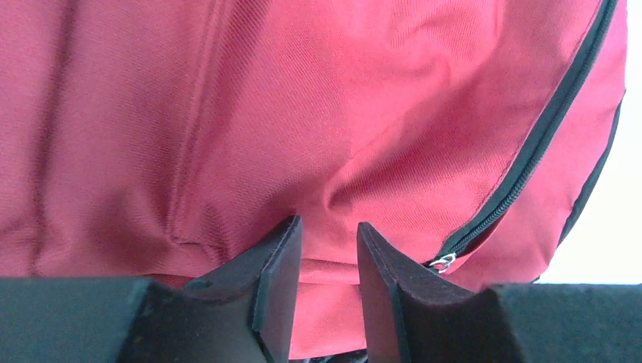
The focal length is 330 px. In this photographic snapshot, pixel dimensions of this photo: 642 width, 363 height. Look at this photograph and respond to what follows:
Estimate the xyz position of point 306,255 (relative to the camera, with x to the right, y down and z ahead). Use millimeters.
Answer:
(-9, 33, 153)

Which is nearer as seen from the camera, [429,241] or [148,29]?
[148,29]

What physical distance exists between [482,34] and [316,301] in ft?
0.53

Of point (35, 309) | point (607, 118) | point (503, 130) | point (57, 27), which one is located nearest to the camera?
point (35, 309)

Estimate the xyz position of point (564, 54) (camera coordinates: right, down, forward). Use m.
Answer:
(0.114, -0.063, 0.155)

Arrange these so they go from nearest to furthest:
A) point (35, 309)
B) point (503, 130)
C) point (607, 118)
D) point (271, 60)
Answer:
1. point (35, 309)
2. point (271, 60)
3. point (503, 130)
4. point (607, 118)

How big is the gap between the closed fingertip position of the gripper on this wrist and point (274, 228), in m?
0.03

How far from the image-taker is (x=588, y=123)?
0.28 m

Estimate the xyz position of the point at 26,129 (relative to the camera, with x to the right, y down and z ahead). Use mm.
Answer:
(-79, -15, 85)

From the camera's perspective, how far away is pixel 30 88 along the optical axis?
0.273 ft

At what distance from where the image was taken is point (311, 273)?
6.30 inches

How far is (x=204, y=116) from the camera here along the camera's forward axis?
4.24 inches

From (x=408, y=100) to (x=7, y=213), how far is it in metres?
0.15

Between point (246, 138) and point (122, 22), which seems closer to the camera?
point (122, 22)

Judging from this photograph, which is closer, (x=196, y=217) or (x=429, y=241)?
(x=196, y=217)

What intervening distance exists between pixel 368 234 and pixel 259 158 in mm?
48

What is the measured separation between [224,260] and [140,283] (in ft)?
0.30

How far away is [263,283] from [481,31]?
6.14 inches

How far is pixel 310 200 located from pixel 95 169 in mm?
76

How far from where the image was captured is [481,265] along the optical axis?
0.25 m

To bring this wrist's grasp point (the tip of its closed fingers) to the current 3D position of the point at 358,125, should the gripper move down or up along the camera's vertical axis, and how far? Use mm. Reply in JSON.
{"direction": "up", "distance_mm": 43}

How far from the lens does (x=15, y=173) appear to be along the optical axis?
0.09 m

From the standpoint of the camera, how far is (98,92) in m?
0.09

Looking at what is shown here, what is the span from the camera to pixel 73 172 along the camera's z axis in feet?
0.30

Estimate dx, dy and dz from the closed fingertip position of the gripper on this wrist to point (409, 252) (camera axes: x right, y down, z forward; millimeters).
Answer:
(44, 17, 22)

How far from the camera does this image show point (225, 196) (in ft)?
0.38

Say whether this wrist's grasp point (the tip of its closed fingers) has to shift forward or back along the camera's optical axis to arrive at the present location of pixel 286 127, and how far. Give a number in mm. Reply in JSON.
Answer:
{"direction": "back", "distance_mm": 32}
